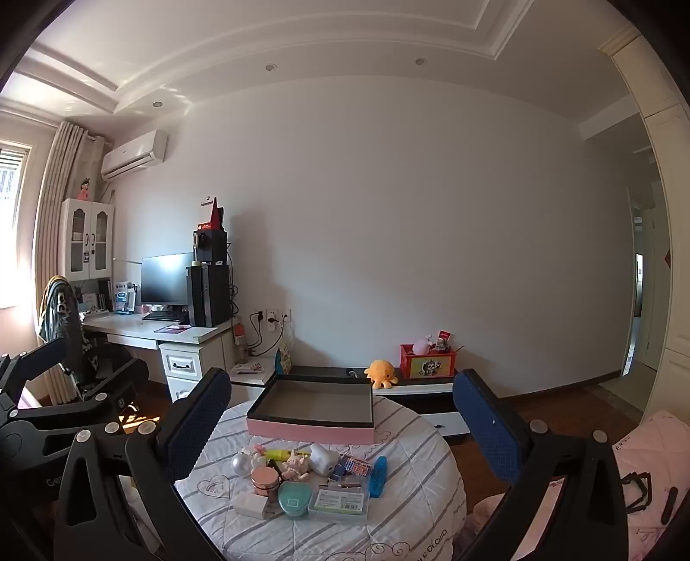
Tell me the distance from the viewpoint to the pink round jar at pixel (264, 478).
34 cm.
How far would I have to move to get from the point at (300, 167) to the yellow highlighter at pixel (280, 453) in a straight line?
172 cm.
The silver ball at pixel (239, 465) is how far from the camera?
39 cm.
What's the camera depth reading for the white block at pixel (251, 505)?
30 cm.
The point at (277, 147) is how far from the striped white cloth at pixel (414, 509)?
203 cm.
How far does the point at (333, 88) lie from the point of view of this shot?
159 cm.
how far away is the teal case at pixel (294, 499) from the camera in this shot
32 cm.
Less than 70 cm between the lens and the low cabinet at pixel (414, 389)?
No.
